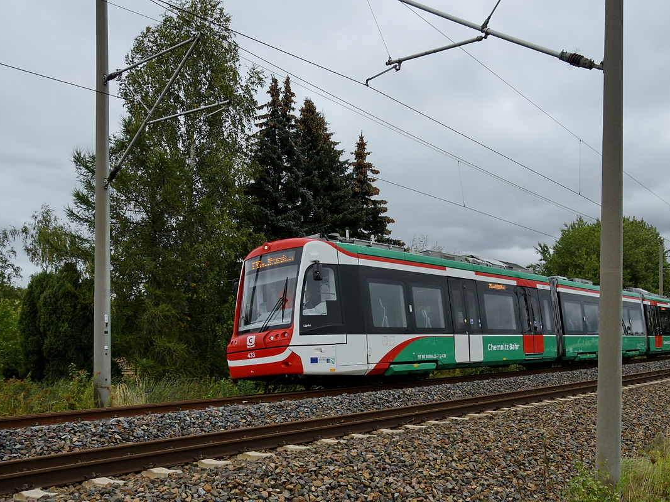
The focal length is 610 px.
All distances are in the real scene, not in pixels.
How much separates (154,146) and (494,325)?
1237 cm

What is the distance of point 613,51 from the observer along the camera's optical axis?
6330 mm

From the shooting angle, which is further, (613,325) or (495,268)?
(495,268)

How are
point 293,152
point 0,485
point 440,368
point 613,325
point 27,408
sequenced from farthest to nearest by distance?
point 293,152 → point 440,368 → point 27,408 → point 613,325 → point 0,485

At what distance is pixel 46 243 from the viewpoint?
797 inches

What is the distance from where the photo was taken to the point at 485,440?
7.60 m

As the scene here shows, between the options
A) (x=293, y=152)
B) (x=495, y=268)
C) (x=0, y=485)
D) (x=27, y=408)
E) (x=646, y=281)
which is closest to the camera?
(x=0, y=485)

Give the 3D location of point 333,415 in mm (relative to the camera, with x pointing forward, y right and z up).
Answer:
(8963, -18, -2415)

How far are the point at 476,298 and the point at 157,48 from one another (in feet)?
58.0

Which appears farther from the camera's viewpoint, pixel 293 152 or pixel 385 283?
pixel 293 152

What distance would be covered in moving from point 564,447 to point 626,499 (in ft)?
4.16

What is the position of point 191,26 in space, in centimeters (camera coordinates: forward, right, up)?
(2556, -598, 936)

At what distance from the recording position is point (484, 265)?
16811 mm

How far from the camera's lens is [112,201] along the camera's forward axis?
764 inches

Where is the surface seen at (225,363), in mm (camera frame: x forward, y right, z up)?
(21346, -3795, -3919)

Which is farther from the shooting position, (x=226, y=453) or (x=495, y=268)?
(x=495, y=268)

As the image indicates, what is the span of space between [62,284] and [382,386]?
10001 millimetres

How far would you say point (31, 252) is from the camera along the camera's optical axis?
39491 millimetres

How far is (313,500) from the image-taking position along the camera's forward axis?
5.08 m

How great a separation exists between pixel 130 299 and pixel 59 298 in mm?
2354

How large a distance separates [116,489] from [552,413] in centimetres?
722

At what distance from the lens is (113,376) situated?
685 inches

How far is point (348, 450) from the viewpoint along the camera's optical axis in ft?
21.5
